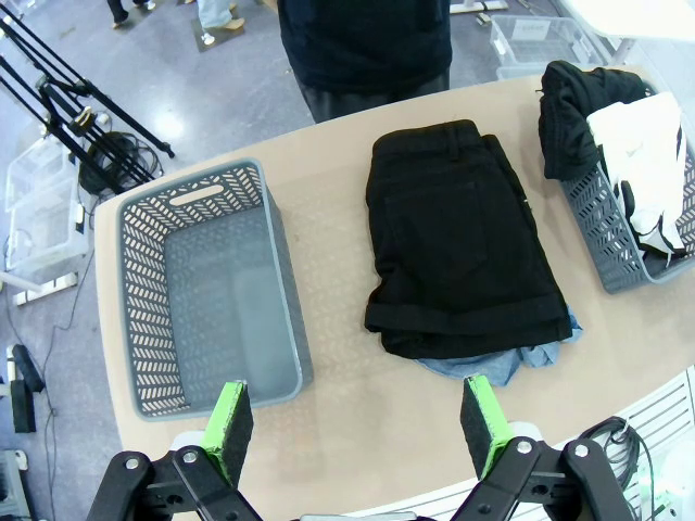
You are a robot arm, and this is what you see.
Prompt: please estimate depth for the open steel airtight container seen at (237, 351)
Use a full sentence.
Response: I don't see any open steel airtight container in this image.

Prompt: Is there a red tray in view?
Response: no

